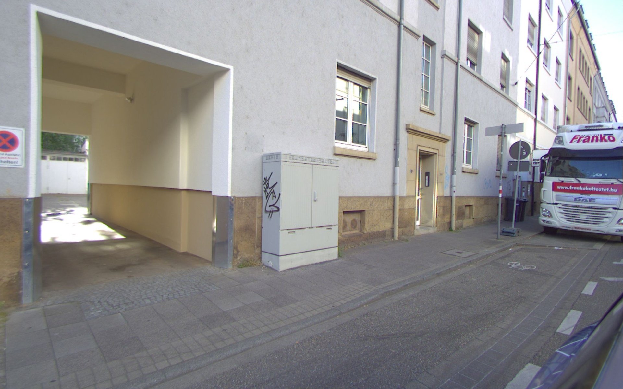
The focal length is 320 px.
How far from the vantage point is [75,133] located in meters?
12.4

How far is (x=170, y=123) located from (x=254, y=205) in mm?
2727

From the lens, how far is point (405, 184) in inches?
343

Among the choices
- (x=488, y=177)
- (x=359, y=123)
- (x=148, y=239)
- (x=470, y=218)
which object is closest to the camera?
(x=148, y=239)

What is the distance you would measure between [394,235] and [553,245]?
4393mm

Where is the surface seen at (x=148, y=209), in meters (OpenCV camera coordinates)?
(-3.81, 0.44, 7.75)

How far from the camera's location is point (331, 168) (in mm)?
5878

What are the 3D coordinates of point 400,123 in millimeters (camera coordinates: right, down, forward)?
(2411, -1671, 8293)

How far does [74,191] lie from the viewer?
962 inches

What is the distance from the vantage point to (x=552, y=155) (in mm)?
10887

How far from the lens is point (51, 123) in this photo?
11.6m

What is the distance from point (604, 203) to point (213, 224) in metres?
11.4

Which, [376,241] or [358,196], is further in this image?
[376,241]

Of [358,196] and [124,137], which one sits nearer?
[358,196]

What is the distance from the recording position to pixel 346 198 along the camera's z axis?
23.0ft

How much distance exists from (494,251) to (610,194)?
5424mm

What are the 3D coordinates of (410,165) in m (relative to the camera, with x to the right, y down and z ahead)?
(2.85, -0.67, 8.87)

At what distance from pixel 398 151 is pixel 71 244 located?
24.9 ft

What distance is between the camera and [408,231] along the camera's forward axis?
886 centimetres

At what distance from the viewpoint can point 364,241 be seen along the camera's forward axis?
7468mm

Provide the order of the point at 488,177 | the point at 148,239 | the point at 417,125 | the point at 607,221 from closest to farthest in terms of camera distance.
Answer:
the point at 148,239
the point at 417,125
the point at 607,221
the point at 488,177

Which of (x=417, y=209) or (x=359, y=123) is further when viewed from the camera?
(x=417, y=209)

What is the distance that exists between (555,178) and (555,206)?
0.89 metres
